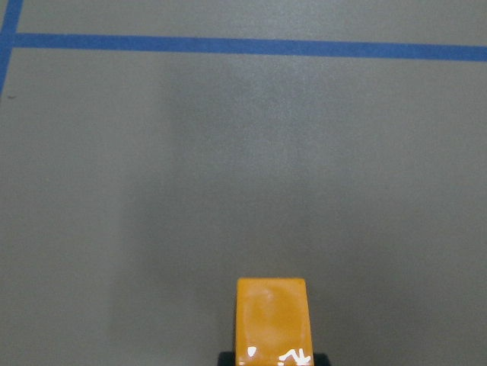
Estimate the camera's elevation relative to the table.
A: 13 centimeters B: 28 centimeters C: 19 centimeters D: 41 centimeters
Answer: C: 19 centimeters
